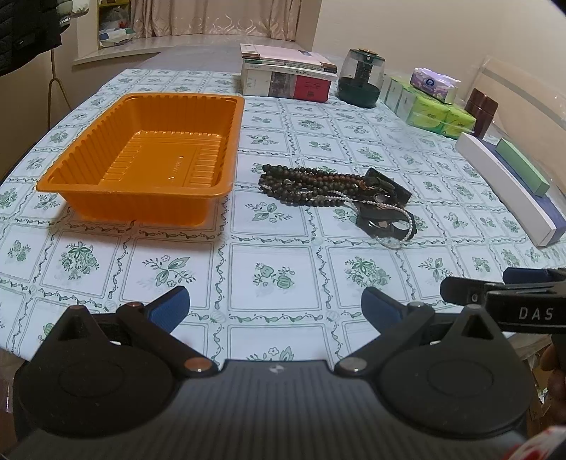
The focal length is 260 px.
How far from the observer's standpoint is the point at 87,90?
1.165m

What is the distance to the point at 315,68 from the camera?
1.788 ft

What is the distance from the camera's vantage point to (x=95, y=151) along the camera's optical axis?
276mm

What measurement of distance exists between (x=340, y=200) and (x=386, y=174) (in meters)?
0.143

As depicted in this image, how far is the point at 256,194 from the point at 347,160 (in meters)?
0.185

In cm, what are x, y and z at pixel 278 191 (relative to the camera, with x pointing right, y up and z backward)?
(0.2, 4.0, -31.2)

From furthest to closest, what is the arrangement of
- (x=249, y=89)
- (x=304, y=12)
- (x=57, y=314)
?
(x=304, y=12), (x=249, y=89), (x=57, y=314)

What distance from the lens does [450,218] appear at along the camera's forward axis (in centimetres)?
34.5

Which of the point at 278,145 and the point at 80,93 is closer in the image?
the point at 278,145

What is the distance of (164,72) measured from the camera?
0.647m

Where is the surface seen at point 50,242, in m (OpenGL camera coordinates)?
(-0.247, -0.019, -0.210)

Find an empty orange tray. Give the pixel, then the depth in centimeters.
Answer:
(149,156), 34.0 centimeters

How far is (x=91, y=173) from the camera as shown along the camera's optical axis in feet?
0.883

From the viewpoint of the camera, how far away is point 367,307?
0.128 meters

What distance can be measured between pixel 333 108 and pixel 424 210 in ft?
1.201

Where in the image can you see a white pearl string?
(405, 213)

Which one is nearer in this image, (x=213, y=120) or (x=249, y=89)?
(x=213, y=120)

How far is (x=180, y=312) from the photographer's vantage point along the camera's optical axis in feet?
0.414

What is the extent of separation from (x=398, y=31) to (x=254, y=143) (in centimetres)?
143.0
